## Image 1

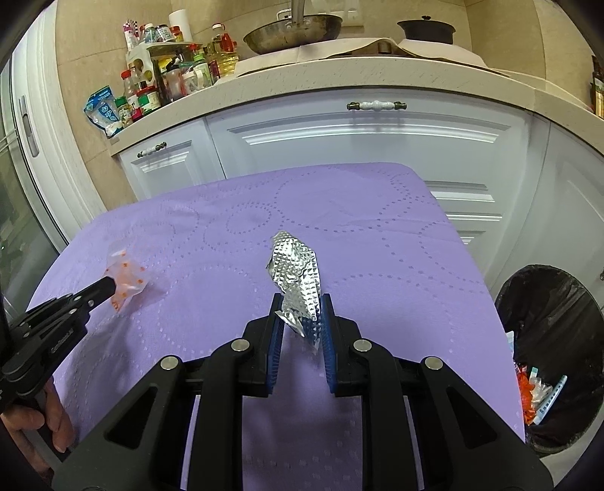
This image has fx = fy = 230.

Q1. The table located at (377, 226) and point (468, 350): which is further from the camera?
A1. The table located at (377, 226)

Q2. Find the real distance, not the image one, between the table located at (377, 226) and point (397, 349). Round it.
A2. 0.12 meters

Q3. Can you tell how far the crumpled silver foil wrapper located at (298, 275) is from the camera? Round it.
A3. 0.13 meters

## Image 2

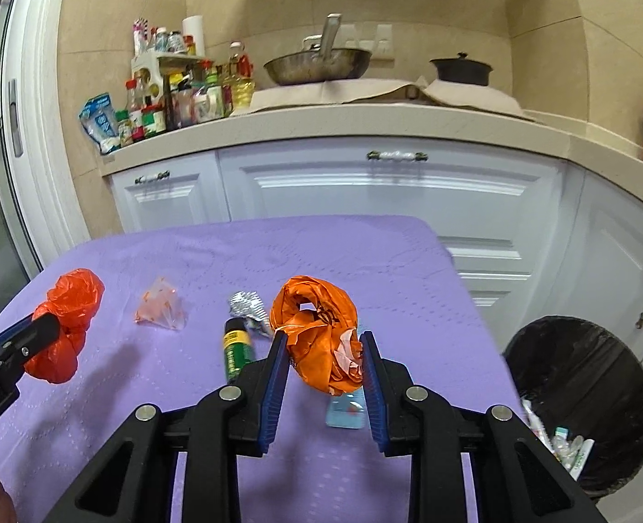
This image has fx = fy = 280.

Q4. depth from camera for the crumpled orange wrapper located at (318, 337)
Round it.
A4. 0.12 meters

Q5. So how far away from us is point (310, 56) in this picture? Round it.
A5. 0.58 meters

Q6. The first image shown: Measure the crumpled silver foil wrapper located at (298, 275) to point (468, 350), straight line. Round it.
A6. 0.12 meters

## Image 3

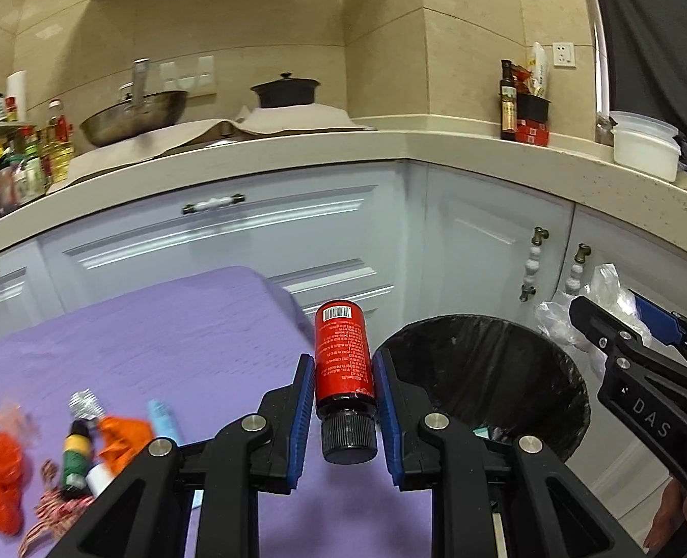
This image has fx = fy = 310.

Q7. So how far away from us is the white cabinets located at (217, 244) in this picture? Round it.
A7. 0.56 meters

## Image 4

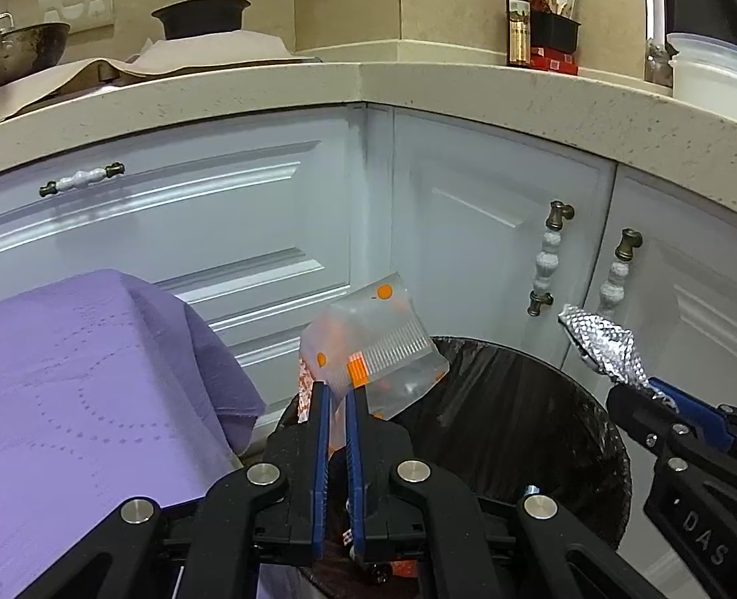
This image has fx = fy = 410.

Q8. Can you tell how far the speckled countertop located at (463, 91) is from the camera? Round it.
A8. 0.38 meters

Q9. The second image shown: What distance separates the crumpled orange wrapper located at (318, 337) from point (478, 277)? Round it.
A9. 0.65 meters

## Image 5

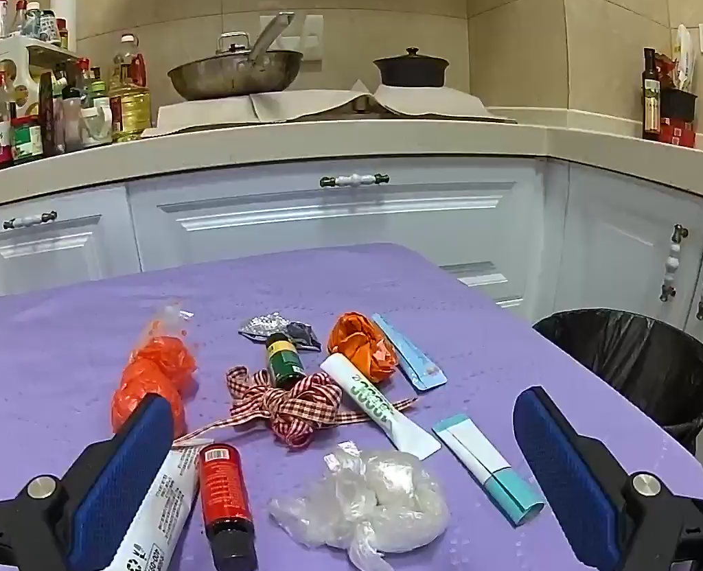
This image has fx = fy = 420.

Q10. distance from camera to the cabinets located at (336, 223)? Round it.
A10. 0.73 meters

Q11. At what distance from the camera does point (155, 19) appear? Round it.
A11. 0.95 meters

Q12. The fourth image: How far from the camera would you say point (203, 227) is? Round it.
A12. 0.53 meters

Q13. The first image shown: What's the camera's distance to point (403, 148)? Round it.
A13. 0.44 meters

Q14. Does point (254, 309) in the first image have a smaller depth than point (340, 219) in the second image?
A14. Yes

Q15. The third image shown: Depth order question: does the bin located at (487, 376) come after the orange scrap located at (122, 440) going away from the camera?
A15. Yes

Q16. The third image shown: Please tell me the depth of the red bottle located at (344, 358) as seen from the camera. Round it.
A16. 0.12 meters

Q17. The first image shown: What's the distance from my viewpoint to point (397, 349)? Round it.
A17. 0.13 meters

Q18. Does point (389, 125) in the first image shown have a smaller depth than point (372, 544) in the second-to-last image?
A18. No

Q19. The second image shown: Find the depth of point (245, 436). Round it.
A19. 0.06 meters

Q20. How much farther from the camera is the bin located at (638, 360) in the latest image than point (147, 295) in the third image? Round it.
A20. 0.12 meters

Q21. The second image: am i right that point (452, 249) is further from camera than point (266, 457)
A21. Yes

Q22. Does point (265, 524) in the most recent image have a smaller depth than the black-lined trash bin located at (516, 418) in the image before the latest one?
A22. Yes

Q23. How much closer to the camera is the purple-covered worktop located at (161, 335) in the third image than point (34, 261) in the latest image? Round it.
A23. 0.33 meters

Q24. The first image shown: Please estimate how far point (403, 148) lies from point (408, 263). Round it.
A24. 0.37 meters

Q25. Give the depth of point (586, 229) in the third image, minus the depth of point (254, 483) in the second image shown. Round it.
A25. 0.19 meters

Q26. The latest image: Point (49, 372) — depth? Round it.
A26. 0.29 meters

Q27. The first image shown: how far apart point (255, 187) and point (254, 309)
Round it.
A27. 0.21 meters

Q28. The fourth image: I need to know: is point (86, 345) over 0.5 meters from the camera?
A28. No

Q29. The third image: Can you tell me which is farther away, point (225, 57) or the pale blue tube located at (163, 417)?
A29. Point (225, 57)

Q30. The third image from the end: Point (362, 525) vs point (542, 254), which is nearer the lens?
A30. Point (362, 525)

